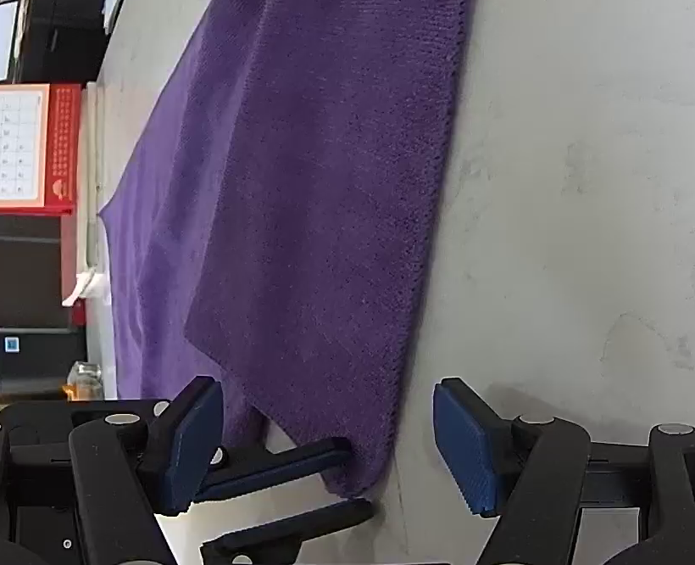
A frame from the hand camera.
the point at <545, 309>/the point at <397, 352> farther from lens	The point at <397, 352>
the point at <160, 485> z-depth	8.5 cm
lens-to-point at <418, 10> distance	18.1 cm
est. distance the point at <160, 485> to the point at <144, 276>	39.5 cm
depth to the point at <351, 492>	22.2 cm
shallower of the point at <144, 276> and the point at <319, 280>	The point at <319, 280>
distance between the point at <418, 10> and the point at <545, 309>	9.9 cm
